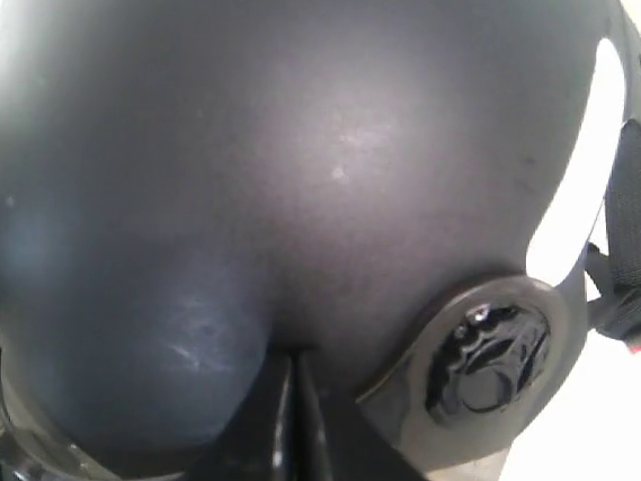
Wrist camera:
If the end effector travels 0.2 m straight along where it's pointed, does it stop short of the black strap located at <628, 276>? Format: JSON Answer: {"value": false}
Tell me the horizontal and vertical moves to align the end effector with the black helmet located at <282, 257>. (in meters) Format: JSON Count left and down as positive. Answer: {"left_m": 0.003, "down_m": -0.031}
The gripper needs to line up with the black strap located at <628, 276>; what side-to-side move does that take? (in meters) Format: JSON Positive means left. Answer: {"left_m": -0.122}
